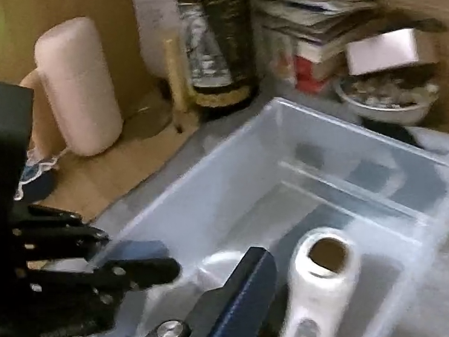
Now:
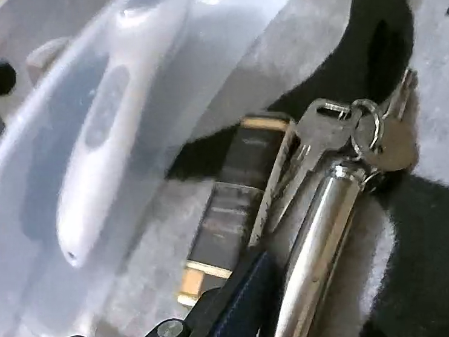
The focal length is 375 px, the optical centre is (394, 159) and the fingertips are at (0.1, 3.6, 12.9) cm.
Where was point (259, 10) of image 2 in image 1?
[410, 269]
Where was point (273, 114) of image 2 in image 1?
out of view
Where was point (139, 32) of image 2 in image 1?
[327, 294]
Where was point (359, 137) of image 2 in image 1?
out of view
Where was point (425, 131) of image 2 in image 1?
out of view
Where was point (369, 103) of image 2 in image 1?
out of view
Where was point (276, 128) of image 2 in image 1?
out of view
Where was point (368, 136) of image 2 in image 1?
out of view
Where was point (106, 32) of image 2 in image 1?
[292, 278]
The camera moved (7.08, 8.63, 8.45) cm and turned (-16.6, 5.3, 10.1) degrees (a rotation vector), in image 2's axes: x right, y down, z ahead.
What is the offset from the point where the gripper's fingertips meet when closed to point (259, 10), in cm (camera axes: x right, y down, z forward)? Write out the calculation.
In image 1: (410, 269)
Lens distortion: too large to triangulate
Estimated depth ≈ 19.9 cm
Right of the camera ≈ -8.0 cm
Down from the camera ≈ -8.8 cm
From the fingertips = (right, down, depth) - fingertips = (-8.0, -8.8, 19.9) - (0.1, 3.6, 12.9) = (-8.1, -12.4, 7.0) cm
If I closed now, would that point be between the fingertips? no
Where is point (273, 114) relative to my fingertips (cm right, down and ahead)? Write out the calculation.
In image 1: out of view, so can't triangulate
Estimated depth ≈ 14.2 cm
Right of the camera ≈ -4.8 cm
Down from the camera ≈ -1.8 cm
From the fingertips = (right, down, depth) - fingertips = (-4.8, -1.8, 14.2) - (0.1, 3.6, 12.9) = (-4.9, -5.4, 1.3) cm
If I closed now, would that point be between the fingertips? no
